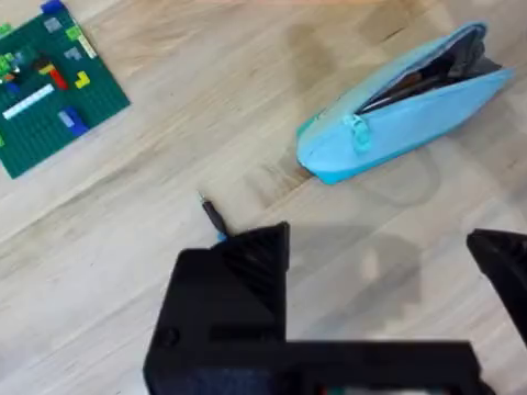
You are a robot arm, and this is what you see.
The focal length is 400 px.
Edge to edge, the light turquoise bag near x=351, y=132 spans 9.0 cm.
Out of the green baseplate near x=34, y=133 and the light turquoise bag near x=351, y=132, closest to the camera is the light turquoise bag.
